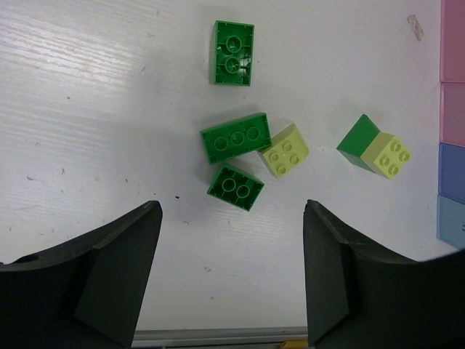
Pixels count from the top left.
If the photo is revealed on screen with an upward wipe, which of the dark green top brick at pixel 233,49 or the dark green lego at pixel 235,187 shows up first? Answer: The dark green lego.
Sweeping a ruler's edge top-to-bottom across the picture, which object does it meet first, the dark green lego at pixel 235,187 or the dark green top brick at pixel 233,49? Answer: The dark green top brick.
